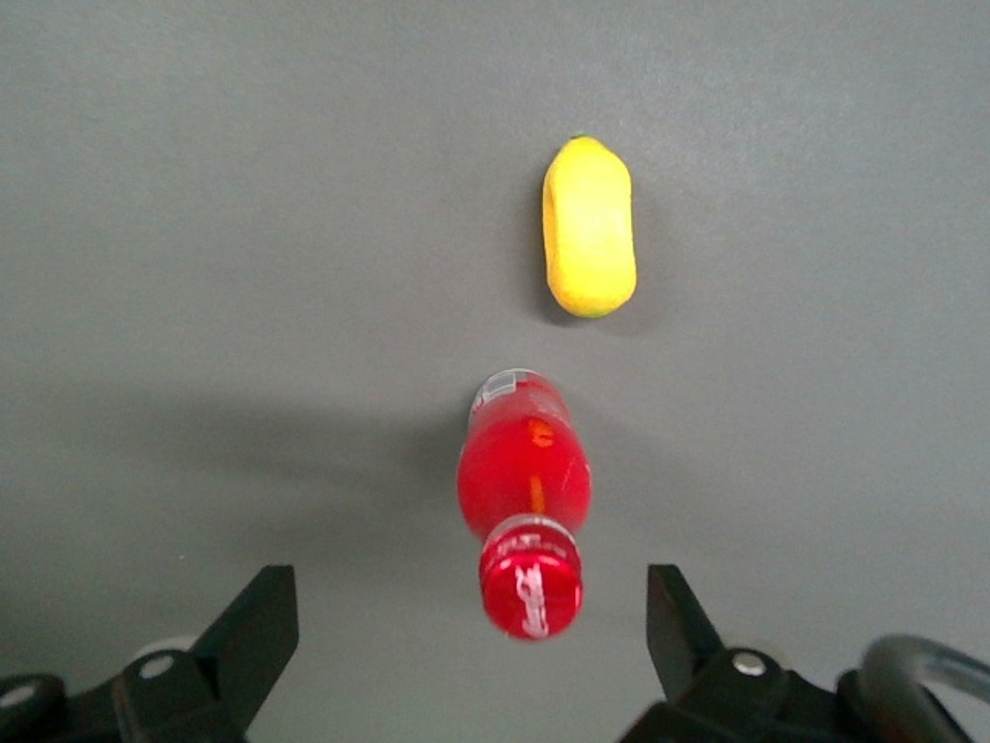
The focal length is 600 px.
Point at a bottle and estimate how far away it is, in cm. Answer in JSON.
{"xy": [523, 472], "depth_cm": 20.2}
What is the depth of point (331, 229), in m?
0.313
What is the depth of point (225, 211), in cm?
31.0
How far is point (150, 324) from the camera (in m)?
0.320
